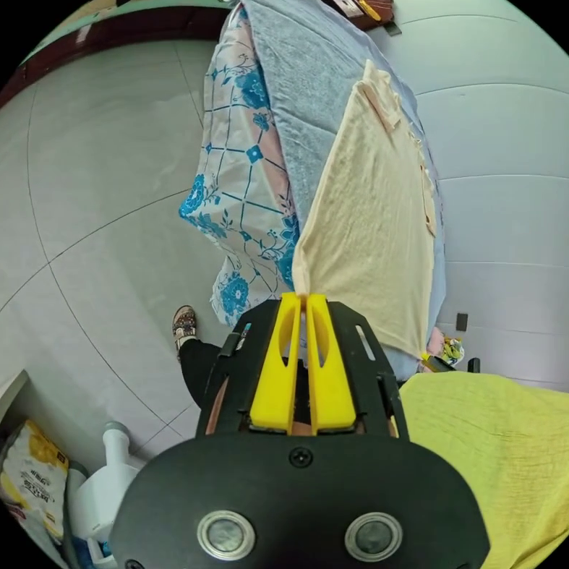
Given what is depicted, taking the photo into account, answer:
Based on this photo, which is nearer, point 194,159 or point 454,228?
point 194,159

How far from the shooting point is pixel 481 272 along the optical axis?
3.484ft

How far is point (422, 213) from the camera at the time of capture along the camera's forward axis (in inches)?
21.85

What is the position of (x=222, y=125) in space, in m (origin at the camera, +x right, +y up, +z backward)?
(-0.070, 0.171, -0.178)

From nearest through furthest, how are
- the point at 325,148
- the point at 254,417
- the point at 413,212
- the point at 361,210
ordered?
the point at 254,417
the point at 325,148
the point at 361,210
the point at 413,212

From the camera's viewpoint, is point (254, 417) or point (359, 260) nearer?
point (254, 417)

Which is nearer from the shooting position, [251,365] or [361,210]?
[251,365]

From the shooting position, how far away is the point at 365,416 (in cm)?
5.6

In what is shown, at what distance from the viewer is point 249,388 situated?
0.221 feet

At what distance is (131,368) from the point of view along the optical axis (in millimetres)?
800

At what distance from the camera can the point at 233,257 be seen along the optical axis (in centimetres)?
36.8

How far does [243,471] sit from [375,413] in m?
0.046

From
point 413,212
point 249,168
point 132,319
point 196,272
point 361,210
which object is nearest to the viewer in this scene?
point 249,168

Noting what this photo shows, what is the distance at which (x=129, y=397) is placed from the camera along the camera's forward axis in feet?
2.549

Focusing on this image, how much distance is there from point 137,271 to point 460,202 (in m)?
1.922

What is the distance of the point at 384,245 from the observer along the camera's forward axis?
1.092 ft

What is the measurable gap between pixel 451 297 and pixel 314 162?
177.3cm

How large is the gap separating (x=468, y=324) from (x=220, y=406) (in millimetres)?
2057

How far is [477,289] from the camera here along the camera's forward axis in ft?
3.722

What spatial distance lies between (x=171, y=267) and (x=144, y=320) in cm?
29.5

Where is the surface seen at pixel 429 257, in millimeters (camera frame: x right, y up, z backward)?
(490, 99, -584)

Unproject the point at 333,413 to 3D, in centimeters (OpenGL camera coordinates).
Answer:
(1.6, -4.3, -5.9)

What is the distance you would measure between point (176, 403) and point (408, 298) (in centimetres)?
125.4
